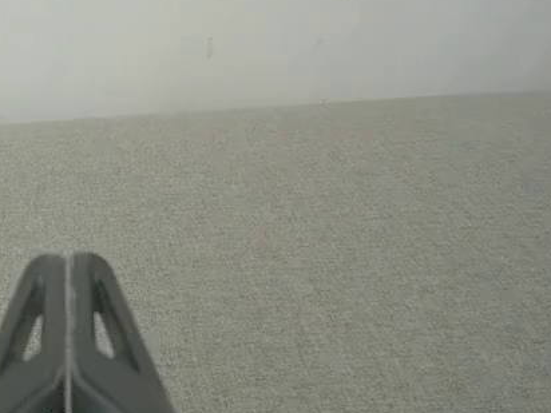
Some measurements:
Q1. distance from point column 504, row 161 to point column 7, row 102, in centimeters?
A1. 42.0 centimeters.

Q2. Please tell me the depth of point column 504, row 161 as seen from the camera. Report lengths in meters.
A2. 0.452 meters.

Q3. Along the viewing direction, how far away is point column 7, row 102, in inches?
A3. 23.4 inches.

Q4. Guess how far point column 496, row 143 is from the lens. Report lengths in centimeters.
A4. 47.3 centimeters.

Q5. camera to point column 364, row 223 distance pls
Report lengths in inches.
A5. 14.7 inches.

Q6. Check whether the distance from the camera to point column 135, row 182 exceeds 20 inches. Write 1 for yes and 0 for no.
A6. 0

